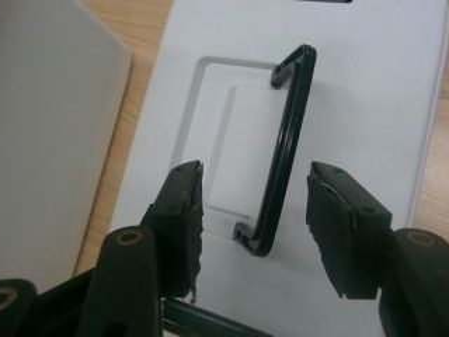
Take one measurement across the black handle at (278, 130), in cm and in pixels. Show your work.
Physical size ≈ 10.3 cm
Edge pixels: (249, 253), (299, 47)
Apparent size = sqrt((299 - 249)^2 + (253 - 47)^2) = 212 px
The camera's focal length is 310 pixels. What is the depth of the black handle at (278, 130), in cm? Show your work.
Depth = focal length * physical size / apparent size = 310 * 10.3 / 212 = 15.1 cm
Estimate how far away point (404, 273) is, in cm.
6.4
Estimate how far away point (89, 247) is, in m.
0.239
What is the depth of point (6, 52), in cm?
14.5
